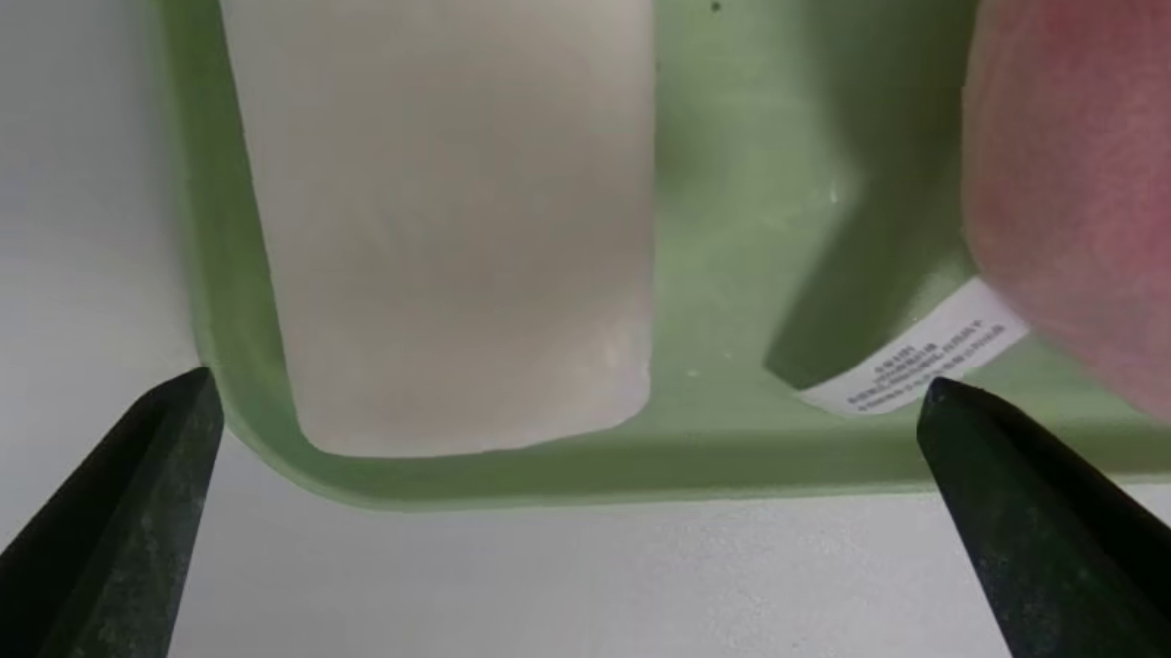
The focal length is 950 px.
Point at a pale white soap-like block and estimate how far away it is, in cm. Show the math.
Location: (433, 18)
Endpoints: (253, 178), (654, 178)
Size in pixels = 654 - 253 = 401 px
Real size: about 5.9 cm
Distance from the camera = focal length * real size / size in pixels = 950 * 5.9 / 401 = 14.0 cm
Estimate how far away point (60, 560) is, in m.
0.088
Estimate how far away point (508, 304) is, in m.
0.148
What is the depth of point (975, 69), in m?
0.130
